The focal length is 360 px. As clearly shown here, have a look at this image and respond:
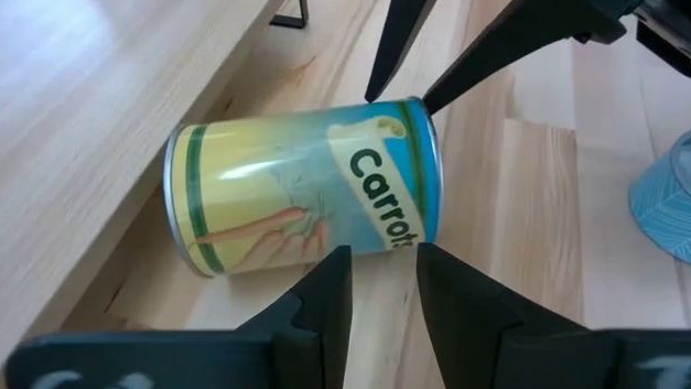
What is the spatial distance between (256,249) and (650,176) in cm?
19.7

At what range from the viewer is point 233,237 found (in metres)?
0.130

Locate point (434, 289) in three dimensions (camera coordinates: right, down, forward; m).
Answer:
(0.022, 0.023, 0.087)

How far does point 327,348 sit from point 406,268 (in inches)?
4.63

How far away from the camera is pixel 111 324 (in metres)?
0.164

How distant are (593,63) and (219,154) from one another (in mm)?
268

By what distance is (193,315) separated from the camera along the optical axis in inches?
6.52

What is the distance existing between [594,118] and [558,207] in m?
0.079

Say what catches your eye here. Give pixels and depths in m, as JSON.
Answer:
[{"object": "can", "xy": [309, 187], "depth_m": 0.128}]

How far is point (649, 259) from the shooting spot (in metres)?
0.173

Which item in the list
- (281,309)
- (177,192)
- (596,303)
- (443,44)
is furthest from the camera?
(443,44)

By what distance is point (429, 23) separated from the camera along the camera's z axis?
283 millimetres

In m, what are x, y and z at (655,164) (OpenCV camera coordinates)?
(0.161, -0.015, 0.181)

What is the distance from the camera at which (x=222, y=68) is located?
0.631ft

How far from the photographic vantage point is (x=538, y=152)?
211mm

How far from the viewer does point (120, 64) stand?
192 millimetres

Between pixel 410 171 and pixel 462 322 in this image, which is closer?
pixel 462 322

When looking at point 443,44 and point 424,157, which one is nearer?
point 424,157
